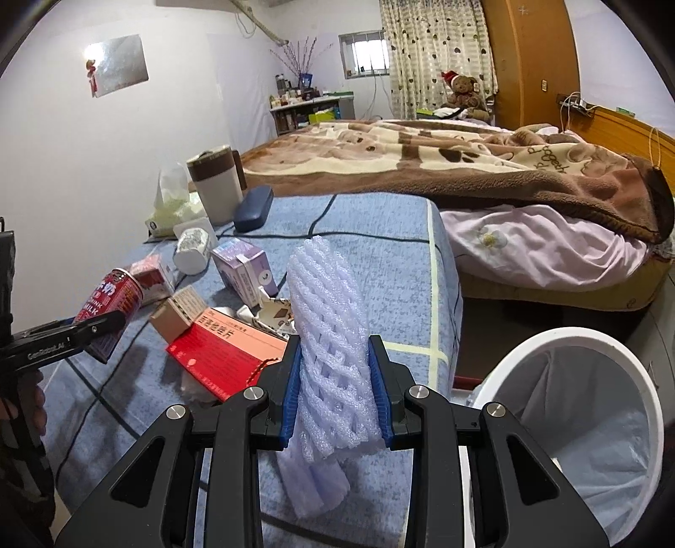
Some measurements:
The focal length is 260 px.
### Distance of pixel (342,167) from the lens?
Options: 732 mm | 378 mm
732 mm

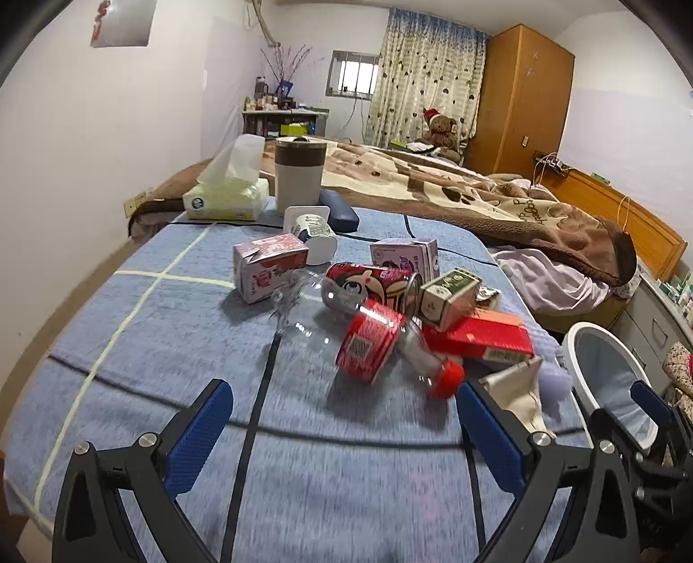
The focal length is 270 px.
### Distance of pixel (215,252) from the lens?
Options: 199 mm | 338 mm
338 mm

